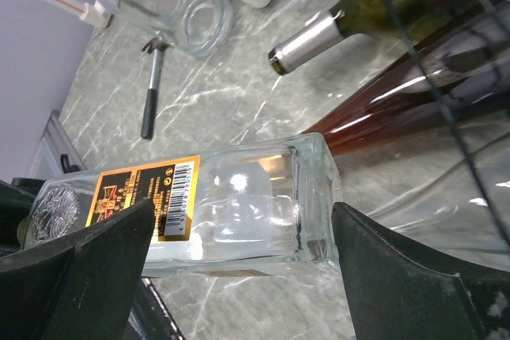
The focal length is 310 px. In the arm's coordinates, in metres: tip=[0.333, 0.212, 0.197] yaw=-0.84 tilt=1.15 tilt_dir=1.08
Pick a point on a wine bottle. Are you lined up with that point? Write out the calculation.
Wine bottle: at (354, 17)
Where the gripper would land if lowered vertically: (240, 207)
Gap right in the picture ~ 0.025 m
Gap up in the picture ~ 0.159 m
Picture right, in the arm's axes = (cos(yaw), sin(yaw)) = (cos(-0.84), sin(-0.84)) = (0.667, -0.745)
Picture up, in the arm's axes = (-sin(yaw), cos(yaw)) = (0.745, 0.667)
Move = gap right * picture right + gap up * picture up = 0.025 * (0.667, -0.745) + 0.159 * (0.745, 0.667) = (0.135, 0.087) m
Goal = tip + move = (0.333, 0.212) + (0.135, 0.087) = (0.468, 0.299) m
Distance to move = sqrt(0.135**2 + 0.087**2) = 0.161 m
Lined up (within 0.02 m)? 0.161 >= 0.02, so no
